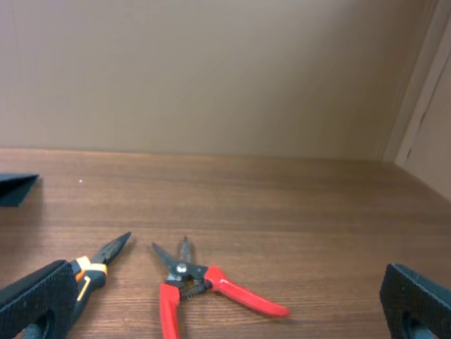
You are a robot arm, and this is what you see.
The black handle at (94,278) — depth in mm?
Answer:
Approx. 306 mm
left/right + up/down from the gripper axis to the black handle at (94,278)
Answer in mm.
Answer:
132 mm left, then 159 mm down
